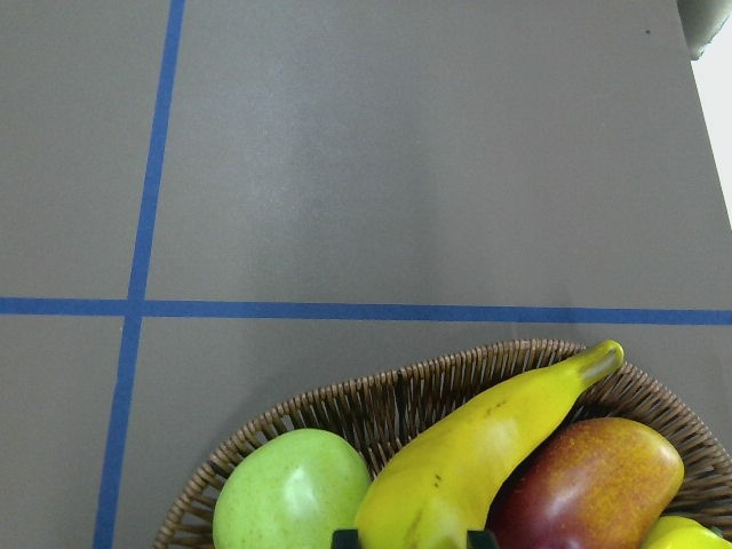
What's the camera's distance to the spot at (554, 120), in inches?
15.3in
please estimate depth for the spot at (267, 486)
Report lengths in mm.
238mm
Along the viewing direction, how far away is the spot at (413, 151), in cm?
36.9cm
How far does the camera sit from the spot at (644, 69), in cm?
41.1cm
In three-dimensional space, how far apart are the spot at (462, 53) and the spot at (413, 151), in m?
0.095m
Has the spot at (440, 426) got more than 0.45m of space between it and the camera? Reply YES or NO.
NO
